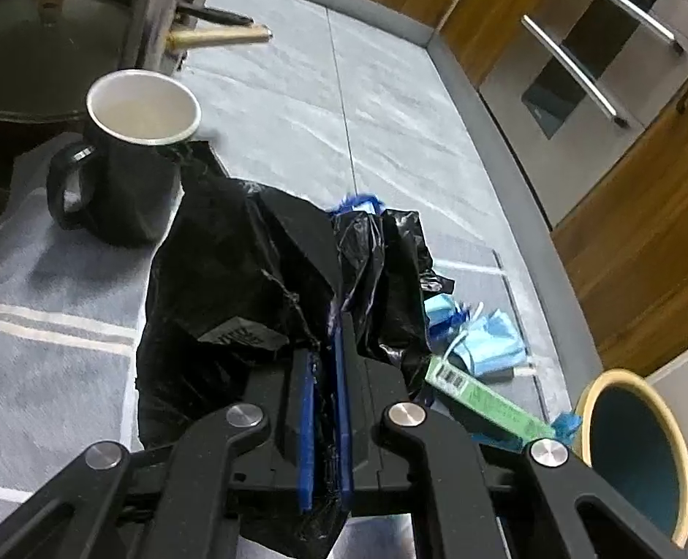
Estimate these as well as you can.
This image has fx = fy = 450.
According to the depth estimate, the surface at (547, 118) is 98.0 centimeters from the camera.
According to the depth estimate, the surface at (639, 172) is 72.3 centimeters from the camera.
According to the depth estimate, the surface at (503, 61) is 116.9 centimeters from the camera.
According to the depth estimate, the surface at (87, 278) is 29.1 centimeters from the camera.
